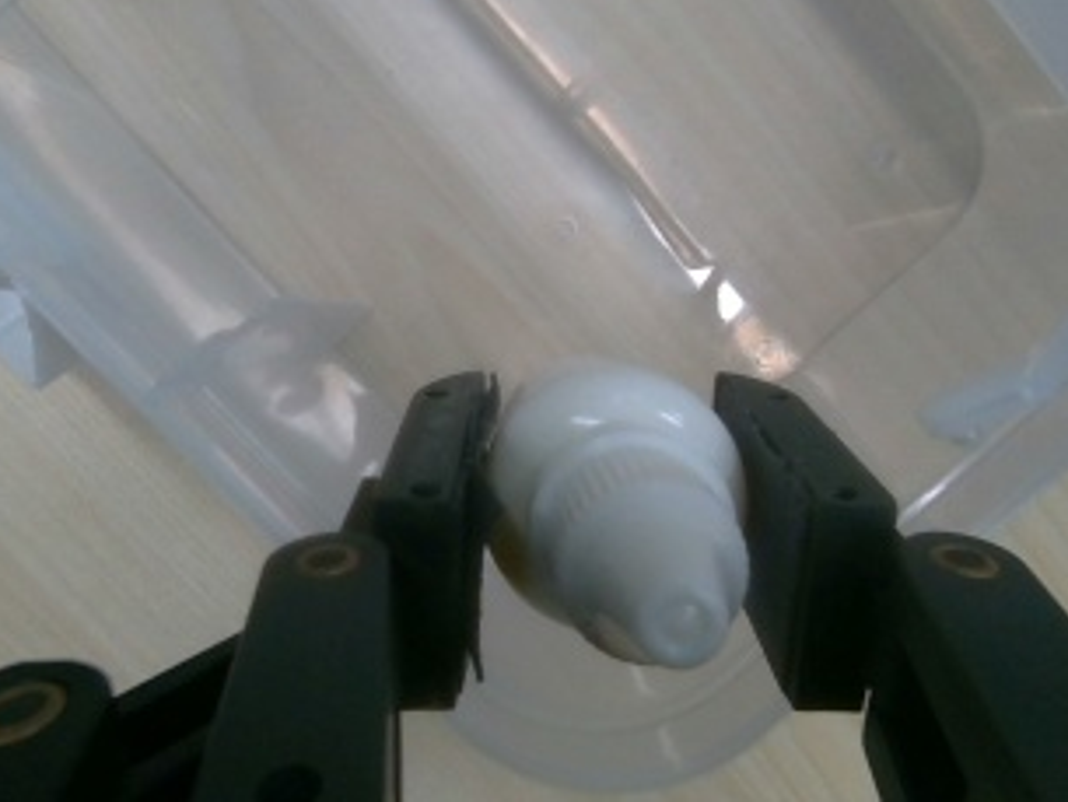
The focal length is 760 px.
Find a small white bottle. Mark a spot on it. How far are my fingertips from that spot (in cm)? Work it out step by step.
Where the fingertips would meet: at (587, 425), depth ≈ 11.2 cm
Small white bottle: at (625, 509), depth ≈ 7.4 cm
Ahead = object depth - fingertip depth = 7.4 - 11.2 = -3.8 cm
Right of the fingertips ≈ 0.1 cm
Down from the fingertips ≈ 0.6 cm
Distance = √(ahead² + right² + down²) = √((-3.8)² + 0.1² + 0.6²) = 3.8 cm
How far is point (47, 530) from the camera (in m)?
0.213
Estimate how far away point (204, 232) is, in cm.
20.6
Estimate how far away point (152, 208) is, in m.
0.205
